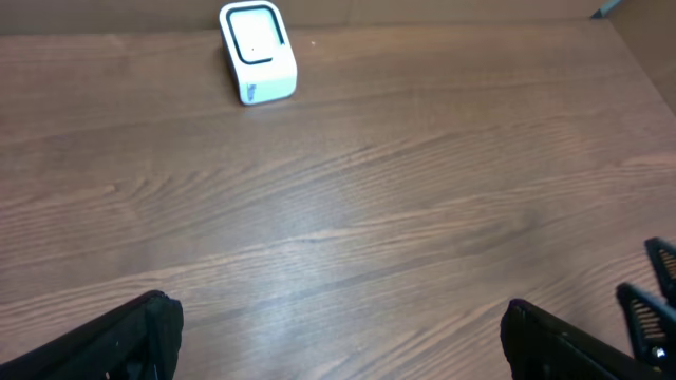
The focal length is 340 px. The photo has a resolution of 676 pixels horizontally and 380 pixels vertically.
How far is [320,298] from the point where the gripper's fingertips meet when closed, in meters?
0.372

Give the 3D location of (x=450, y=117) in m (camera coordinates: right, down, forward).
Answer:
(0.201, -0.134, 0.623)

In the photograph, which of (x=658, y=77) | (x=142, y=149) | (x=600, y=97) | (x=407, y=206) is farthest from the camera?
(x=658, y=77)

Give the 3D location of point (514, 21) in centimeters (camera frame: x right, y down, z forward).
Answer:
(40.2, -39.0, 77.9)

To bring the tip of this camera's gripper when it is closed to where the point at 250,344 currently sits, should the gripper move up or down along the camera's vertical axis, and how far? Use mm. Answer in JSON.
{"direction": "down", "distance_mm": 151}

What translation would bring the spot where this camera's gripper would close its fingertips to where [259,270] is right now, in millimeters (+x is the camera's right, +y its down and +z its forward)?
(-103, 69, 350)

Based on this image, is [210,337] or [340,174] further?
[340,174]

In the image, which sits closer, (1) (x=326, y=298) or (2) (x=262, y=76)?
(1) (x=326, y=298)

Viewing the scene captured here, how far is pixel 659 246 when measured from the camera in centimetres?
38.1

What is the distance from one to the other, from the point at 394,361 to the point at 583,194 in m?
0.478

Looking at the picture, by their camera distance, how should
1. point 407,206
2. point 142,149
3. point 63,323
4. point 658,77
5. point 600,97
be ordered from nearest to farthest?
point 63,323
point 142,149
point 407,206
point 600,97
point 658,77

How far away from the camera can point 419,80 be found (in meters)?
0.639

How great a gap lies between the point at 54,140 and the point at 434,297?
555 mm

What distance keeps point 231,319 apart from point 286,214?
0.151m

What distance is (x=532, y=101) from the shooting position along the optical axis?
27.30 inches

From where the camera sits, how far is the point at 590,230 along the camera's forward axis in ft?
1.984

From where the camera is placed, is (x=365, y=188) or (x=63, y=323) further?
(x=365, y=188)

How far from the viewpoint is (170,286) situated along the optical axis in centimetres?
41.3

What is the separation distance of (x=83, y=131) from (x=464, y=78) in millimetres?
642

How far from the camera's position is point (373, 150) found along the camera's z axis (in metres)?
0.557

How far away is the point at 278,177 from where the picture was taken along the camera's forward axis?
0.499 metres

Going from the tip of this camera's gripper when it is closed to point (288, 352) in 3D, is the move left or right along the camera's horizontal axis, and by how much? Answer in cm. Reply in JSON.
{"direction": "left", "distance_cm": 6.1}

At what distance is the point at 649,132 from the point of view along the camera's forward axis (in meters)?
0.748

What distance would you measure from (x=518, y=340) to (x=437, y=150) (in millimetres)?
526

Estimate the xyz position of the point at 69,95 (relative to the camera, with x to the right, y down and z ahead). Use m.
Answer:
(-0.375, -0.133, 0.470)

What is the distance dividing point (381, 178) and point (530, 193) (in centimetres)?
27.9

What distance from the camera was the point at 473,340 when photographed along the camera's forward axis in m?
0.479
